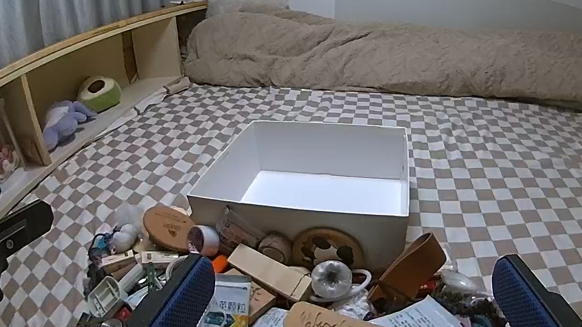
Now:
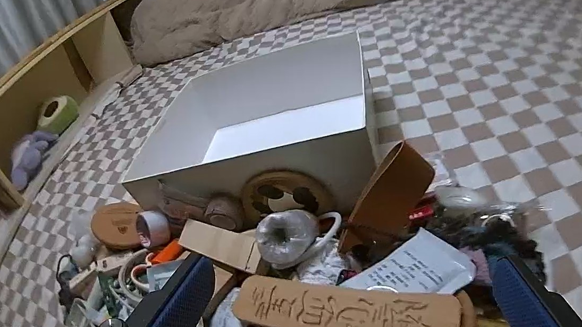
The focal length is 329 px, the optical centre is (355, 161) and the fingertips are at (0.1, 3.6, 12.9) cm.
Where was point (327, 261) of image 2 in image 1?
[358, 304]
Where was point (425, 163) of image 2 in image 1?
[441, 251]
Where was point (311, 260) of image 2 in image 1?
[346, 300]
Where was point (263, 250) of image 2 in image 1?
[316, 285]
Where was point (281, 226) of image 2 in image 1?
[335, 271]
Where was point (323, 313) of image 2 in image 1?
out of view
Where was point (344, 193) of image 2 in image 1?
[375, 258]
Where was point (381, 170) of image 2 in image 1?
[411, 249]
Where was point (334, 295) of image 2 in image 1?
out of view
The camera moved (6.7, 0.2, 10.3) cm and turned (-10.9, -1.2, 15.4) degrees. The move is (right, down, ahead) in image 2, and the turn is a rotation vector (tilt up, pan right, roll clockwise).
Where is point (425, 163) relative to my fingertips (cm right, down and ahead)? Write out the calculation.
In image 1: (441, 251)
Lens distortion: too large to triangulate
Depth by eye ≈ 28.8 cm
Right of the camera ≈ 6.3 cm
Down from the camera ≈ 0.2 cm
Offset = (right, down, depth) - fingertips = (6.3, 0.2, 28.8) - (0.1, 3.6, 12.9) = (6.2, -3.4, 15.9) cm
Would the fingertips close on that exact spot? no
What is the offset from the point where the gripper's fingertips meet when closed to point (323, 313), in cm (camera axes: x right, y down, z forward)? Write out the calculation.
In image 1: out of view, so can't triangulate
Depth by eye ≈ 21.0 cm
Right of the camera ≈ -2.2 cm
Down from the camera ≈ 10.6 cm
Offset = (right, down, depth) - fingertips = (-2.2, 10.6, 21.0) - (0.1, 3.6, 12.9) = (-2.3, 7.0, 8.1) cm
Would the fingertips close on that exact spot? no
